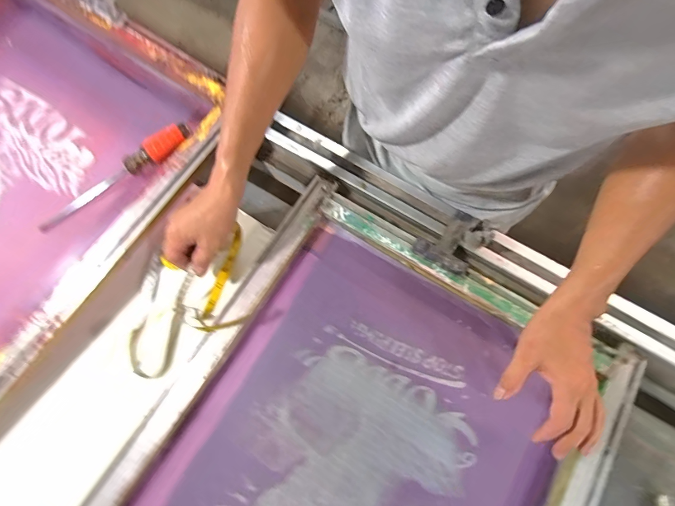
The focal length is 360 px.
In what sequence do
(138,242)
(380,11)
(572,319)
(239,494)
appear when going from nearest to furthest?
(380,11) < (572,319) < (239,494) < (138,242)

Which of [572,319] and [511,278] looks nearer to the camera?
[572,319]

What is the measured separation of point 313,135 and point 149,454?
50.4cm

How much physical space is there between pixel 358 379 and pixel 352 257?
17.8cm

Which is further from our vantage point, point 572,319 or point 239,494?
point 239,494

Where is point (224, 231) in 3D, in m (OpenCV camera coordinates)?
(-0.143, -0.027, 0.448)

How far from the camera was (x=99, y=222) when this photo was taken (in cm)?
52.0

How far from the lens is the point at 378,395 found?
48.9 centimetres

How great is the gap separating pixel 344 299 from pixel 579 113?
0.360m

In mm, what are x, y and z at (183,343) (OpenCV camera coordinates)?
(-213, 125, 491)

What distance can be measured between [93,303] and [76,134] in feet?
0.881

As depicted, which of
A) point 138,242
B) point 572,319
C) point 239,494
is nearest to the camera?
point 572,319

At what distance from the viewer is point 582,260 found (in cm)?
38.5

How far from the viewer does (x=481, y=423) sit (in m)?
0.480

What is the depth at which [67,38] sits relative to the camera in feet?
1.871

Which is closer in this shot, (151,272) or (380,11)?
(380,11)

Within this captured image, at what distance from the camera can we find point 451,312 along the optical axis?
52.2 centimetres

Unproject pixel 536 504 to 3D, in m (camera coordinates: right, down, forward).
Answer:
(0.253, 0.319, 0.450)

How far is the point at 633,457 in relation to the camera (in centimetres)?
46.7

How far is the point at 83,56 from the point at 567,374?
0.813m

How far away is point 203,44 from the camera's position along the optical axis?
1.585 meters

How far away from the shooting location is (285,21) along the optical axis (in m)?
0.391

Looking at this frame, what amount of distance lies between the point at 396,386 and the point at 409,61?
39.7 cm
